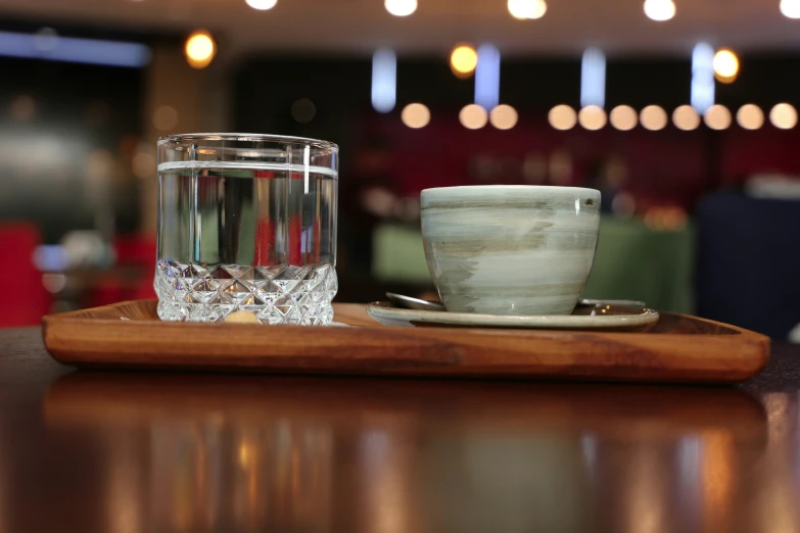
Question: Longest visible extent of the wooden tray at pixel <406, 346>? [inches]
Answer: 12.0 in

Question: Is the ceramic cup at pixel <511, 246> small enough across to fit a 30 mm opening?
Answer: No

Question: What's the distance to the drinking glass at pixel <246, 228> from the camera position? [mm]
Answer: 634 mm

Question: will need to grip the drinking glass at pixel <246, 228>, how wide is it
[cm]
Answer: 8.9 cm

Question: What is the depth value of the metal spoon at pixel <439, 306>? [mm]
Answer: 705 mm

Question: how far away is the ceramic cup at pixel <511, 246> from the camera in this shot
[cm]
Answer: 63.3 cm

